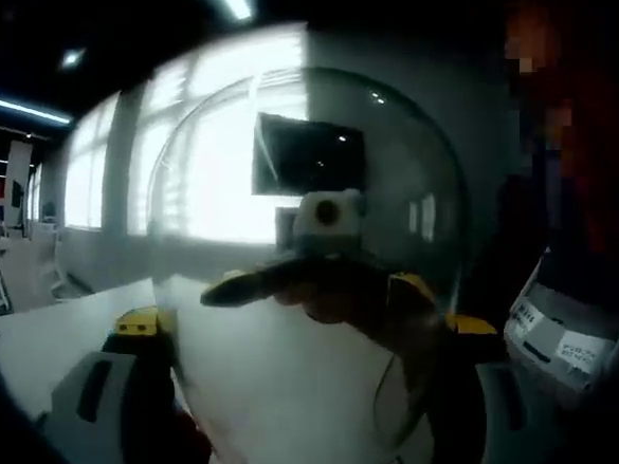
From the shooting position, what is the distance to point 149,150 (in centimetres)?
154.3

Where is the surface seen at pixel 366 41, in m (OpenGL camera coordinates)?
(0.409, 1.320, -1.114)

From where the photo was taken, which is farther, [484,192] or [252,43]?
[252,43]

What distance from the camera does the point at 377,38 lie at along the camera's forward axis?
1091mm

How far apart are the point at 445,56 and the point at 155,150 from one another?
7.932 ft

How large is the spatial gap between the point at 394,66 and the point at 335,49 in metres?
0.433

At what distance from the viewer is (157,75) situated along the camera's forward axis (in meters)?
1.552

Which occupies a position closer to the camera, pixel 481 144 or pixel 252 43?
pixel 481 144

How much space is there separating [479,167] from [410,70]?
74.2 centimetres

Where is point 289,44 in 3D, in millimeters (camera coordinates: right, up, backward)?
(-148, 1407, -1259)

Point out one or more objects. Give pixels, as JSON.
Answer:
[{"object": "clear dome-shaped cover", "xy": [311, 238]}]

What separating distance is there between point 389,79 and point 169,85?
76.57 inches

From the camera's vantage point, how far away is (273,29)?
127.9 cm

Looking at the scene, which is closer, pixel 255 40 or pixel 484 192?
pixel 484 192

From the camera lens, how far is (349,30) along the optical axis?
1142 mm

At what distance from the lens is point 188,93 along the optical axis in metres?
1.443

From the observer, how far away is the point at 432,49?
3.218ft

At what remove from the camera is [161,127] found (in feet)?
4.936
